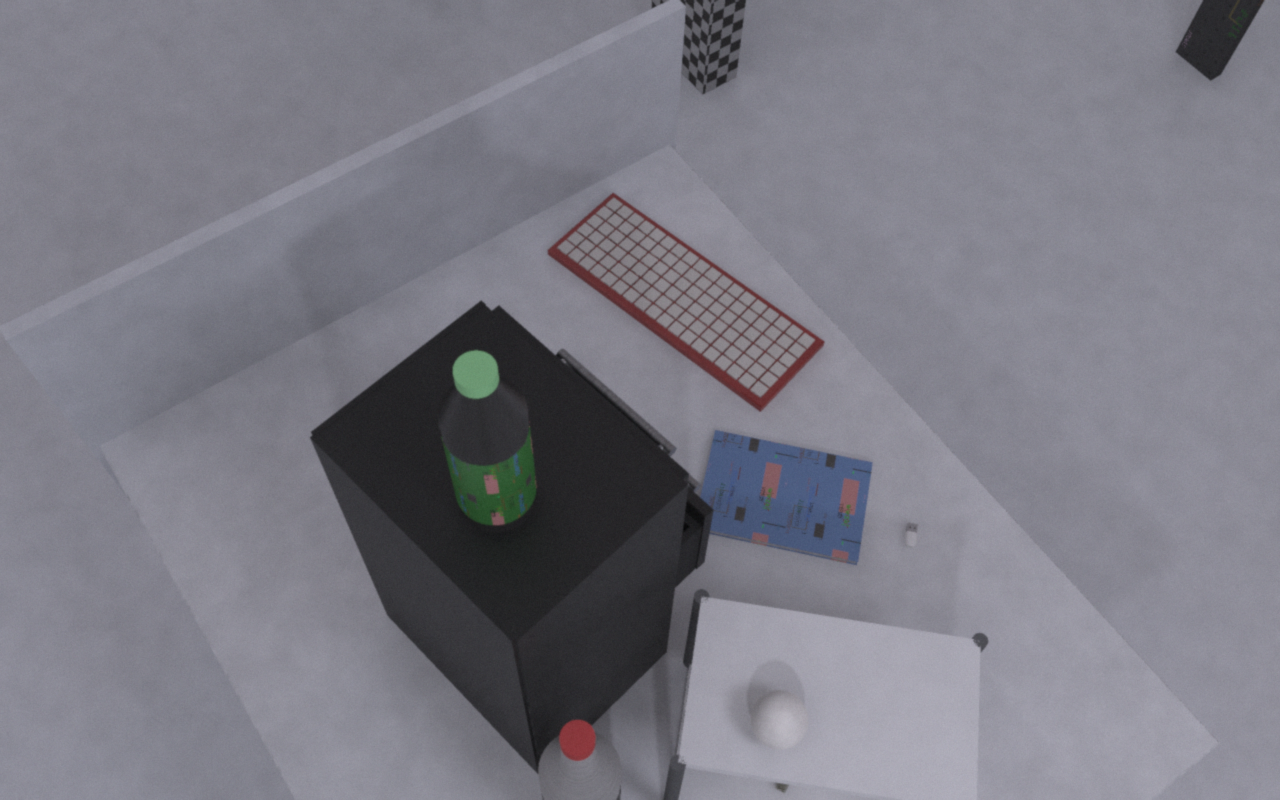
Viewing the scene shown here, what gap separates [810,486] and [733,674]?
36.6 cm

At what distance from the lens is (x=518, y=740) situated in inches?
50.15

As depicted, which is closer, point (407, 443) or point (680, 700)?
point (407, 443)

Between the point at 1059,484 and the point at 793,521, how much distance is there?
908 mm

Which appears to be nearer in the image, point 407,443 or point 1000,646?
point 407,443

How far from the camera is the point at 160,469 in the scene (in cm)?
149.5

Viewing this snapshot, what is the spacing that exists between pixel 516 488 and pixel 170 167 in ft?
6.012

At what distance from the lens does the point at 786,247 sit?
7.975ft

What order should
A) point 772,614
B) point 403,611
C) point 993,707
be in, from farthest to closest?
point 993,707, point 403,611, point 772,614

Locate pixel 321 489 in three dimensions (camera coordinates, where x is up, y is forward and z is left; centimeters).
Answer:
(-10.6, 148.7, 37.6)

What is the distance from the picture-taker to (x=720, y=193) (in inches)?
98.14

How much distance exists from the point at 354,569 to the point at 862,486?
59.9 centimetres

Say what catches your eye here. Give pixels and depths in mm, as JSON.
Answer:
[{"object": "plug", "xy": [911, 535], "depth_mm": 1465}]

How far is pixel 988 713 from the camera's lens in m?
1.372

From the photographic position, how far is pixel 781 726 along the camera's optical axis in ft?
3.636

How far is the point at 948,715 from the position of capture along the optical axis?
1166 millimetres

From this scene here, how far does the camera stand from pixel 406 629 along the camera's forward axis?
136.5 centimetres

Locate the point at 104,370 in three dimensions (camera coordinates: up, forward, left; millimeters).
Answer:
(33, 1415, 602)
